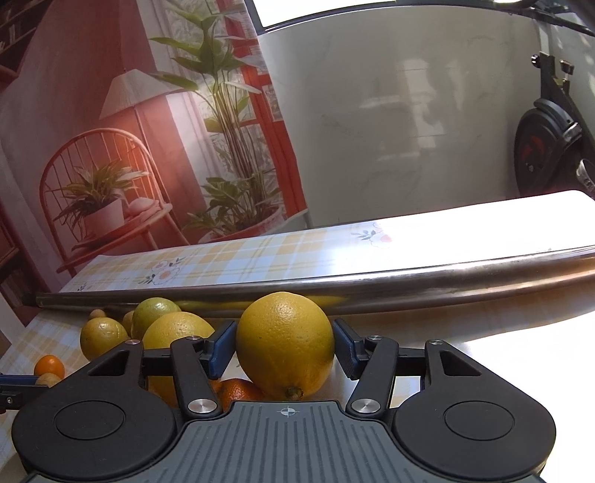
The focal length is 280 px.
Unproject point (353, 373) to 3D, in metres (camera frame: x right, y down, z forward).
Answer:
(0.024, 0.041, 0.092)

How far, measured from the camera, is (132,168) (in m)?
0.74

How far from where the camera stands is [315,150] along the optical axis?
3.784ft

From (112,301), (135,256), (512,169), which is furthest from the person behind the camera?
(512,169)

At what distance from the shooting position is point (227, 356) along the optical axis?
10.9 centimetres

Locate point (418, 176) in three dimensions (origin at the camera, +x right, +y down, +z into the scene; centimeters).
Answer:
(60.6, -37.7, 111.5)

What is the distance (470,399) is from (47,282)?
1047mm

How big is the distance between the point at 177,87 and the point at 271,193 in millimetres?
516

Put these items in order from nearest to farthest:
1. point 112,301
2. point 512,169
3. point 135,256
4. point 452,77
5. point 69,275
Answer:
point 112,301 → point 135,256 → point 69,275 → point 452,77 → point 512,169

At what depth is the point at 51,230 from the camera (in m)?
0.65

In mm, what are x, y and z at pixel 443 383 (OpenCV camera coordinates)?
(43, 33, 61)

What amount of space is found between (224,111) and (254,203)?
1.155 ft

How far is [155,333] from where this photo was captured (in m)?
0.15

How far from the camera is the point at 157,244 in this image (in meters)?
0.85

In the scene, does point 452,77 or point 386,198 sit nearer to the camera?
point 452,77

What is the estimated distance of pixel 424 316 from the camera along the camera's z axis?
164 millimetres

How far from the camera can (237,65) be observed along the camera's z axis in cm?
77.7

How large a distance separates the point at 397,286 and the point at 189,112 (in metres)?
0.86

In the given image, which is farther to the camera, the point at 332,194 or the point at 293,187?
the point at 332,194

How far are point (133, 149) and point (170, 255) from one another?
1.831 ft

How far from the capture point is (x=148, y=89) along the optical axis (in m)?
0.67

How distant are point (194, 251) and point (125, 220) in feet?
1.86

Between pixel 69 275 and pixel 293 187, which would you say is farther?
pixel 293 187
